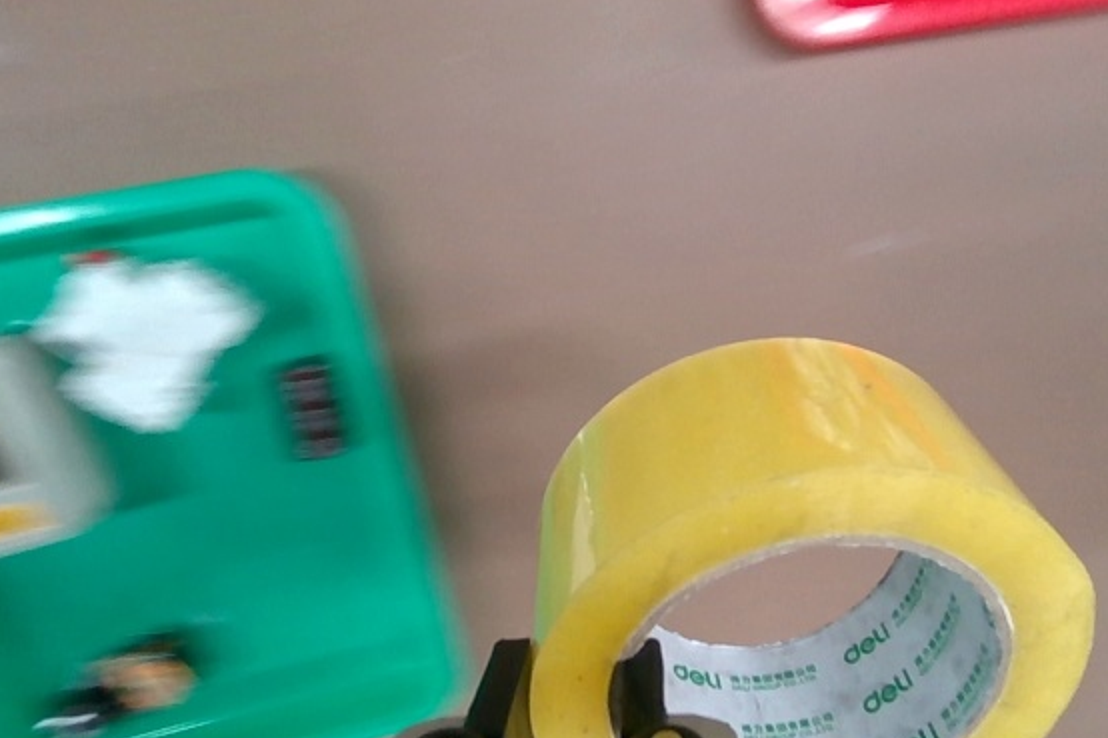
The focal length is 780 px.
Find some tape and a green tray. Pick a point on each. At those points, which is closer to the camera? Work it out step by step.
Tape: at (755, 451), depth ≈ 13.5 cm
Green tray: at (293, 567), depth ≈ 45.4 cm
Comparison: 13.5 < 45.4
Closer to the camera: tape
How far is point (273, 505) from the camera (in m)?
0.44
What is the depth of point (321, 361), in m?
0.41
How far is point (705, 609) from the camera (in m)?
0.53
